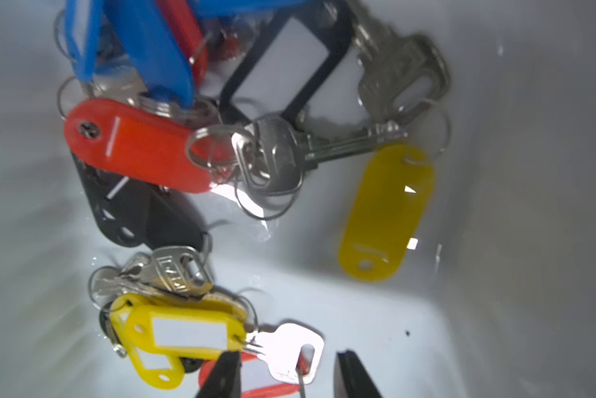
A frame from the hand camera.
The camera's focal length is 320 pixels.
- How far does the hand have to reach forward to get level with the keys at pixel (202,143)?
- 0.033 metres
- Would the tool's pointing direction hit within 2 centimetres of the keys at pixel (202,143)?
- no
